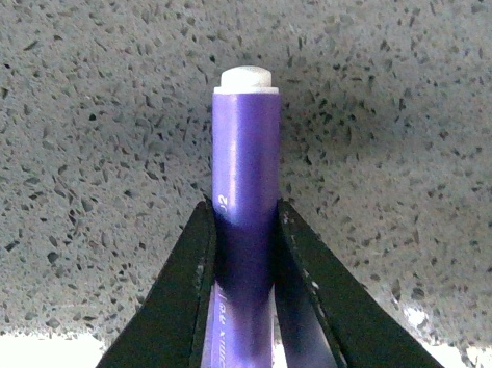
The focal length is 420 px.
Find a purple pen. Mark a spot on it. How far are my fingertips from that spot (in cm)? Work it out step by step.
Where the fingertips would meet: at (238, 218), depth ≈ 10.2 cm
Purple pen: at (247, 103), depth ≈ 8.8 cm
Ahead = object depth − fingertip depth = 8.8 − 10.2 = -1.4 cm
Right of the fingertips ≈ 0.1 cm
Down from the fingertips ≈ -2.7 cm
Straight-line distance = √(ahead² + right² + down²) = √((-1.4)² + 0.1² + (-2.7)²) = 3.0 cm
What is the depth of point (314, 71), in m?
0.102
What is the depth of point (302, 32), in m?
0.101
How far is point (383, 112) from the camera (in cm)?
10.2
